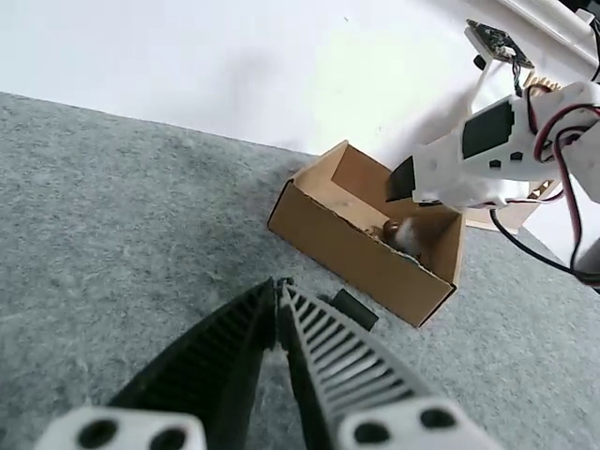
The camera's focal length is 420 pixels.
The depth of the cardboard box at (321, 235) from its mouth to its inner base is 46 millimetres.
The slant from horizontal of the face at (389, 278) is 87 degrees.
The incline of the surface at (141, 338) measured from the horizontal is 0 degrees.
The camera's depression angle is 31 degrees.
